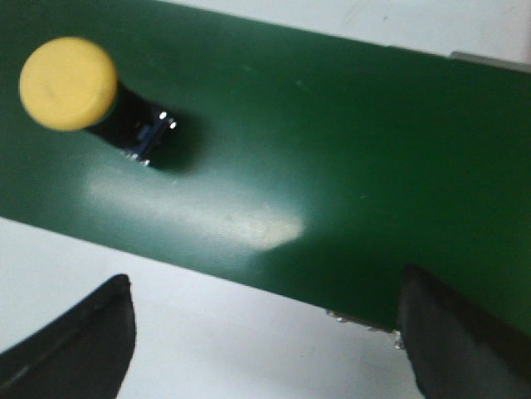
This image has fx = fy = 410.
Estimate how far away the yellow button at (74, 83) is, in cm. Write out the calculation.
True size ≈ 3.4 cm
Edges: (19, 83), (117, 83)
Size in pixels = 117 - 19 = 98 px
Distance from the camera = focal length × true size / size in pixels = 410 × 3.4 / 98 = 14.2 cm
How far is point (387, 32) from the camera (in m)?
0.296
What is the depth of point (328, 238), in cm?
21.4
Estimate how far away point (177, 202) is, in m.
0.222
